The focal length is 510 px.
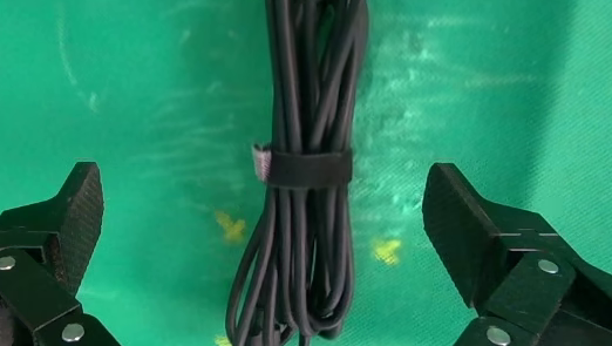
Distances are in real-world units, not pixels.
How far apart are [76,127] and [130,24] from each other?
0.05 metres

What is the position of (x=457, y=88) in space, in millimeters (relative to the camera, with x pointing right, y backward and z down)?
(53, -187, -30)

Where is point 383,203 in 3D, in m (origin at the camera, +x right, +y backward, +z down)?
(0.029, -0.204, 0.012)

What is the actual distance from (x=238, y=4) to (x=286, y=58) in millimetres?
34

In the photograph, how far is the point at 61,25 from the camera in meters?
0.19

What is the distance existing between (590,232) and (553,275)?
10.7 centimetres

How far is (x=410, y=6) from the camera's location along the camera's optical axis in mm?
179

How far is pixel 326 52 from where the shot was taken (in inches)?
6.78

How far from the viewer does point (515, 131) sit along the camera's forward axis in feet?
0.63

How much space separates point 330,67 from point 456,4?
0.160 ft

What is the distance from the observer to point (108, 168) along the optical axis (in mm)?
207

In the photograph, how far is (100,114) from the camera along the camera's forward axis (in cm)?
19.9

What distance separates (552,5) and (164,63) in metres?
0.14

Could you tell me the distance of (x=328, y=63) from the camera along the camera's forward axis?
0.17 meters

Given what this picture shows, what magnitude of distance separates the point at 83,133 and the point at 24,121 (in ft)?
0.09

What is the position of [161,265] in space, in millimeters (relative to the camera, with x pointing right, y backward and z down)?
(-64, -221, 41)

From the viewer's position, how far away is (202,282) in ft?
0.73

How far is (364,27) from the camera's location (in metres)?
0.17
